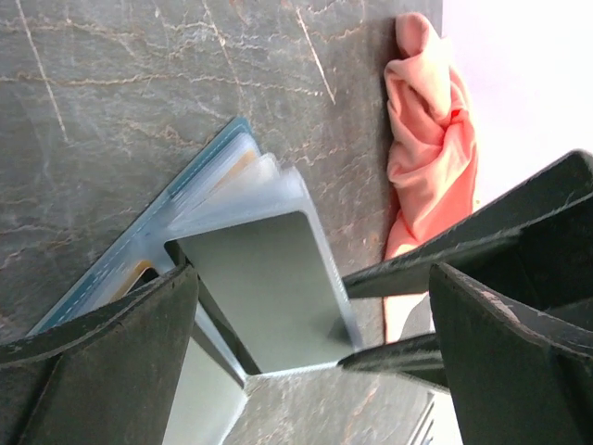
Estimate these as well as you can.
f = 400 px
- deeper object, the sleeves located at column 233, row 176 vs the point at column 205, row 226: The sleeves located at column 233, row 176
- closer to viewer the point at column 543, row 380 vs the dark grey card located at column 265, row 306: The point at column 543, row 380
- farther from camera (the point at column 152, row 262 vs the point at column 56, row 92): The point at column 152, row 262
